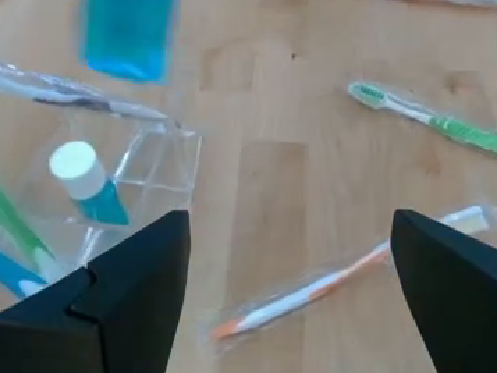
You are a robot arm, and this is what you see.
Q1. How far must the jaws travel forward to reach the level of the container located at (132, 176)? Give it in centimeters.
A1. 20.4

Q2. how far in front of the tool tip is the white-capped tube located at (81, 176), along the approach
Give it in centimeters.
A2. 9.9

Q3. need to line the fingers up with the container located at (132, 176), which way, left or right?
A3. left

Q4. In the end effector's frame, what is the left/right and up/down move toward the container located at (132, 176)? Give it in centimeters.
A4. left by 9.4, down by 7.7

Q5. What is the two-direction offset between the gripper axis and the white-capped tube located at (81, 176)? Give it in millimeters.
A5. left by 89, down by 31

